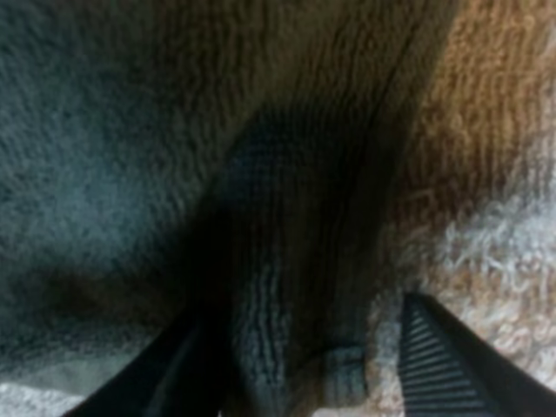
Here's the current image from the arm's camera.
Q: What's the z-distance of point [278, 57] from the camera (millimeters)? Reply in plain English.
A: Estimated at 99 mm.
Q: is point [230, 19] further away than 46 mm from cam
A: yes
Q: Depth estimate for point [69, 299], please. Measure in millimeters. Reply in plain English.
A: Estimated at 122 mm.
Q: Give an estimate of the distance between point [278, 57] and point [230, 19]. Measure in millimeters. Reply in plain English.
A: Estimated: 11 mm.
Q: Checking: how far is point [197, 217] from point [55, 369] (millimeters)? Reply in plain English.
A: About 56 mm apart.
Q: Range to point [197, 217] (millimeters)? Reply in plain English.
A: The camera is 112 mm from point [197, 217].
